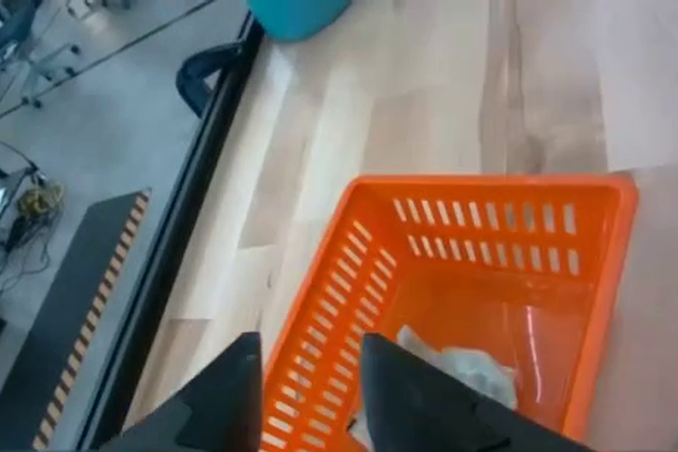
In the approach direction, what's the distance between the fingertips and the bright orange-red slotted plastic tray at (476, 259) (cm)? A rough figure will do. The bright orange-red slotted plastic tray at (476, 259) is 11 cm ahead.
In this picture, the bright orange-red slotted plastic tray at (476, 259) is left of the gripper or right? I'd say right.
